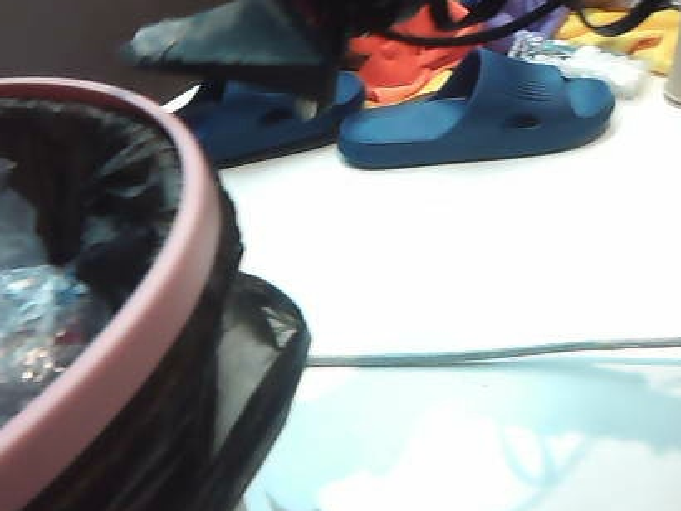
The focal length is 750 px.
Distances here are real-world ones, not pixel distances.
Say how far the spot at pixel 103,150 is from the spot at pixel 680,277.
about 43.9 centimetres
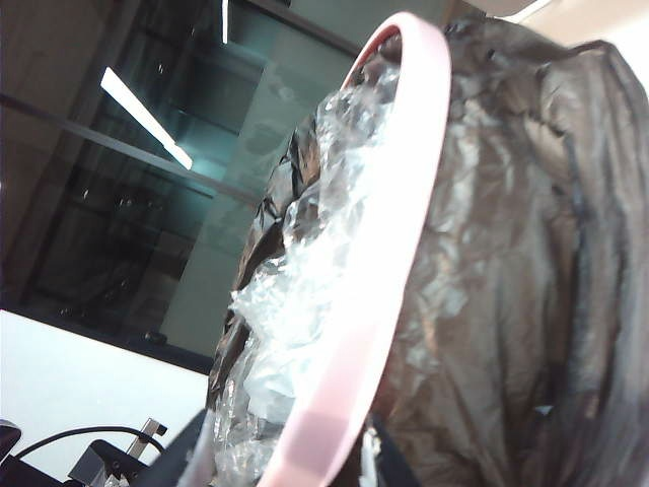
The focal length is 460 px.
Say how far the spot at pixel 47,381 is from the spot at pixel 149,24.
about 244.6 centimetres
